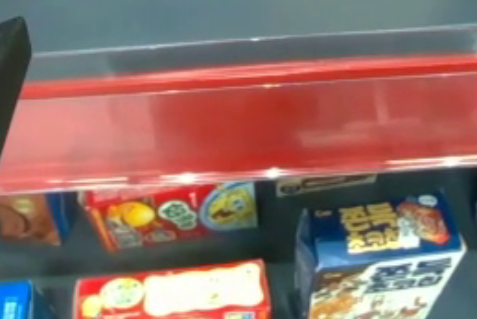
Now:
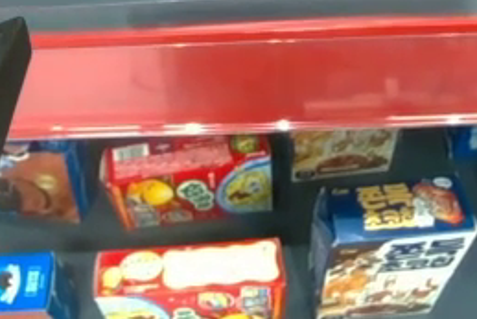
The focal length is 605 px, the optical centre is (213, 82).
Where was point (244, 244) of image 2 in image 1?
[227, 267]
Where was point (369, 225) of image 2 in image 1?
[353, 248]
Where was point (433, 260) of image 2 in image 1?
[420, 280]
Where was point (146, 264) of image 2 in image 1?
[127, 291]
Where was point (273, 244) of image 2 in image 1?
[257, 266]
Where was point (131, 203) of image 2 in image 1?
[112, 225]
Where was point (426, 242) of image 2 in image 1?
[412, 263]
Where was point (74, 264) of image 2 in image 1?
[56, 289]
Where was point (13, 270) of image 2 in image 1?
out of view
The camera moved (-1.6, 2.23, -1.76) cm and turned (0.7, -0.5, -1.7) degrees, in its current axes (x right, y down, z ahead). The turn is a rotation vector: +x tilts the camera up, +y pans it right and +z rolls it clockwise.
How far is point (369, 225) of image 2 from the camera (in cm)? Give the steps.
Same point in image 1: (353, 248)
Lens distortion: small
With the camera's turn undone = (353, 248) rotated by (-0.7, 0.5, 1.7) degrees = (354, 261)
Parallax in y = 261 - 225 = 36 px
Pixels from centre = 261 - 82 = 179 px
Depth = (focal length * move down - pixels from centre * move ahead) / parallax = (605 * 2.23 - 179 * (-1.76)) / 36 = (1349.15 - (-315.04)) / 36 = 1664.19 / 36 = 46.2 cm
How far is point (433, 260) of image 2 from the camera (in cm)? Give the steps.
Same point in image 1: (420, 280)
Lens distortion: small
With the camera's turn undone = (420, 280) rotated by (-0.7, 0.5, 1.7) degrees = (421, 295)
Parallax in y = 295 - 260 = 35 px
Pixels from centre = 295 - 82 = 213 px
Depth = (focal length * move down - pixels from centre * move ahead) / parallax = (605 * 2.23 - 213 * (-1.76)) / 35 = (1349.15 - (-374.88)) / 35 = 1724.03 / 35 = 49.3 cm
